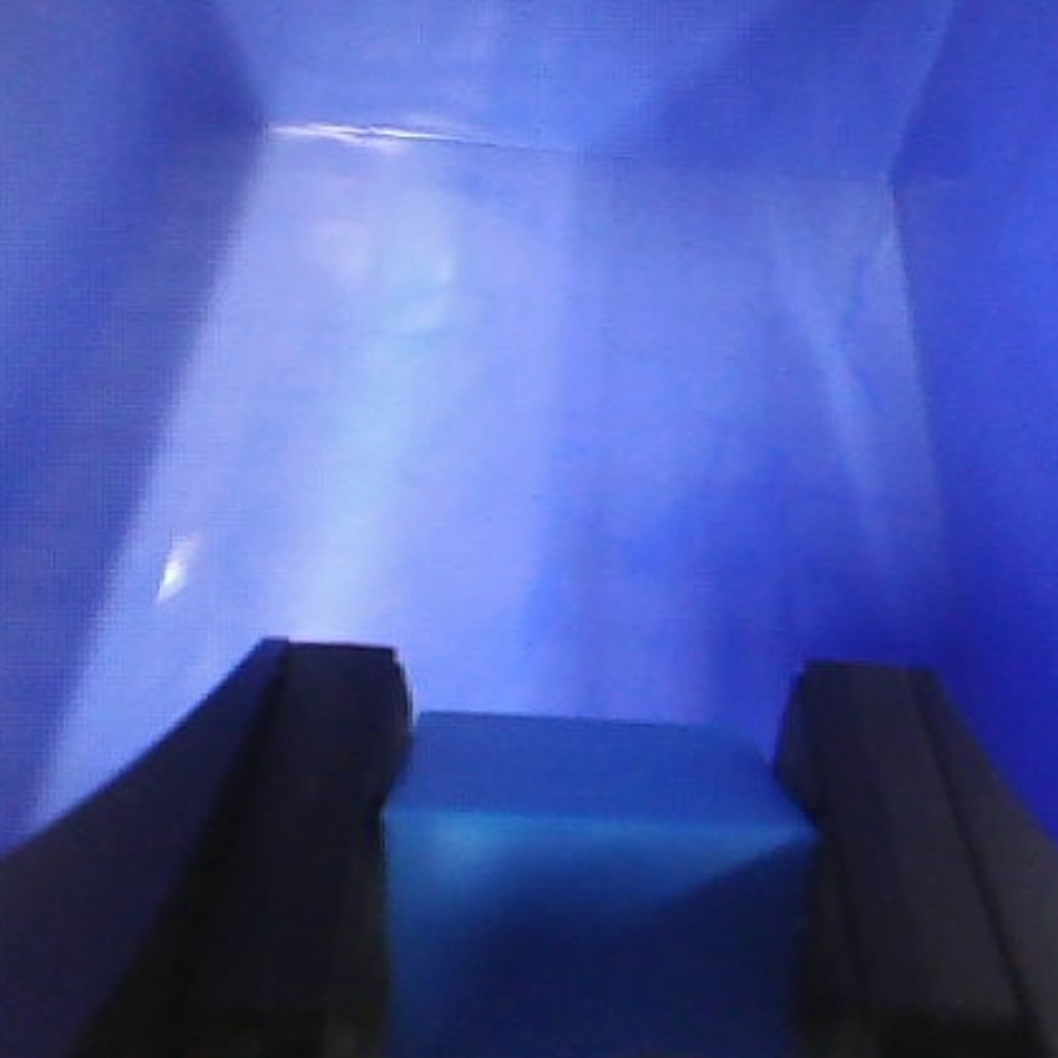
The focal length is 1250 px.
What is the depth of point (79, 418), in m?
0.446
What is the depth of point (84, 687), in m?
0.381
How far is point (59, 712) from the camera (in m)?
0.375
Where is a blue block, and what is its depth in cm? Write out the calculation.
Position in the image: (601, 877)
Edge pixels: (391, 923), (796, 939)
Span in pixels = sqrt((796 - 391)**2 + (939 - 923)**2) = 405 px
True span ~ 3.0 cm
Depth = focal length * true span / span in pixels = 1250 * 3.0 / 405 = 9.3 cm
